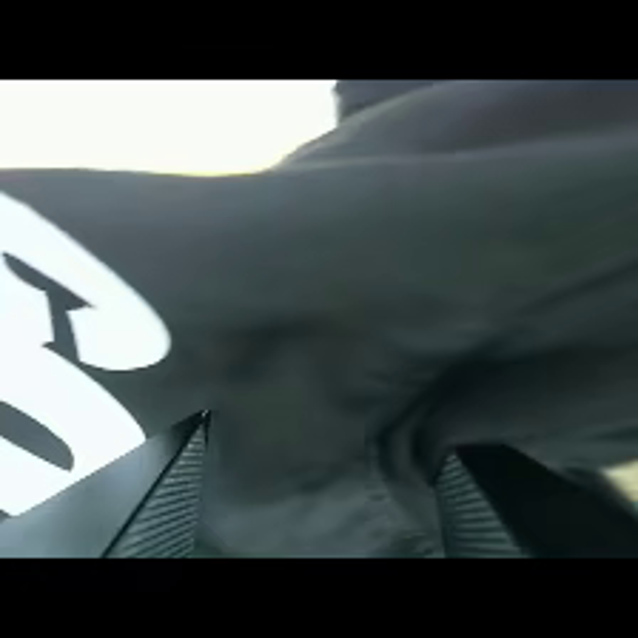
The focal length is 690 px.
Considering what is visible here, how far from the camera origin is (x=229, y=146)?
0.990 feet

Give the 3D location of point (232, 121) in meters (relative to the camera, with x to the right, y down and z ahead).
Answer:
(-0.029, -0.092, 0.302)

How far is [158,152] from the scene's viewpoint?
0.982 feet

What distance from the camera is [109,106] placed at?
11.70 inches

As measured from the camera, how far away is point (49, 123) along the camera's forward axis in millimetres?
298

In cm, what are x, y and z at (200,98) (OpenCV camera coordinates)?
(-4.4, -10.4, 30.7)

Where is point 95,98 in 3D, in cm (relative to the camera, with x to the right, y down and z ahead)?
(-8.9, -10.2, 30.0)

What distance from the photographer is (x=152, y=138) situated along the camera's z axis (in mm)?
299

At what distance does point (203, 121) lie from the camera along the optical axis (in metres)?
0.301

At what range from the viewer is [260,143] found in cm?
30.3

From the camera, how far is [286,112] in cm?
30.4

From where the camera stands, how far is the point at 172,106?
1.000 ft
